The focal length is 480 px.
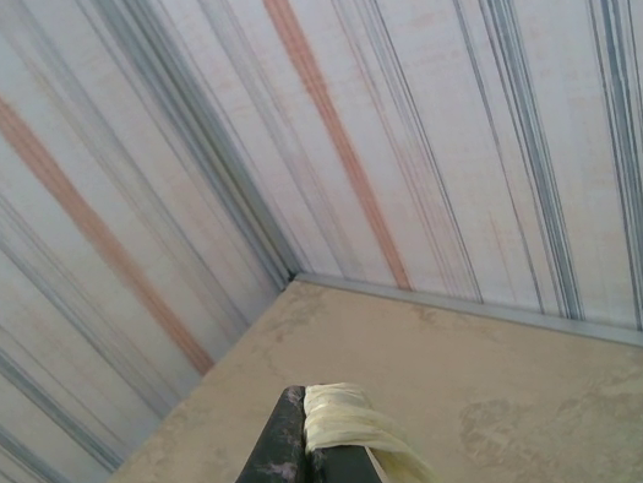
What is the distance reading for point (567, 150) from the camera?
0.493 m

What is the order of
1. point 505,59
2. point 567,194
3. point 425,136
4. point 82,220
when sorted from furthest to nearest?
point 82,220, point 425,136, point 567,194, point 505,59

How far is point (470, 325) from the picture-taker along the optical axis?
0.667 m

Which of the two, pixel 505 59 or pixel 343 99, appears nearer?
pixel 505 59

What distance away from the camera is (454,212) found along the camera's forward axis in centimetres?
64.1

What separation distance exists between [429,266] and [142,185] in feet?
1.622

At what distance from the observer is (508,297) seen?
0.678 meters

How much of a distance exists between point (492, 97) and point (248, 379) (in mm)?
548

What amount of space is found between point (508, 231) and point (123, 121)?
0.616 m

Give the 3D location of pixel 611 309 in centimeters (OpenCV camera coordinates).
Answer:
(34.6, 8.1, 58.1)

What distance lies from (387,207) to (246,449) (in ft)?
1.304

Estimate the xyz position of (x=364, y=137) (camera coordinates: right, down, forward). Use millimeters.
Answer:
(58, -140, 658)

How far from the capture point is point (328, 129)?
0.691m

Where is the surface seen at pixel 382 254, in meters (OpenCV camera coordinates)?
(0.101, 0.021, 0.803)

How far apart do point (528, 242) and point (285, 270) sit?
53.4 cm

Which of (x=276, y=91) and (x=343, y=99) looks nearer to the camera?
(x=343, y=99)

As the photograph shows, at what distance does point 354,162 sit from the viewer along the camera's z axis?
701mm

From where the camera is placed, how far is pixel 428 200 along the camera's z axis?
66.0 centimetres

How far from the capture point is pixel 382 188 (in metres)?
0.698

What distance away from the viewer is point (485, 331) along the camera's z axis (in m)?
0.648

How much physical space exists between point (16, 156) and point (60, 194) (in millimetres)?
80

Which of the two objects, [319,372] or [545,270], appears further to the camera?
[319,372]

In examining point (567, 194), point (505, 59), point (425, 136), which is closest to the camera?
point (505, 59)
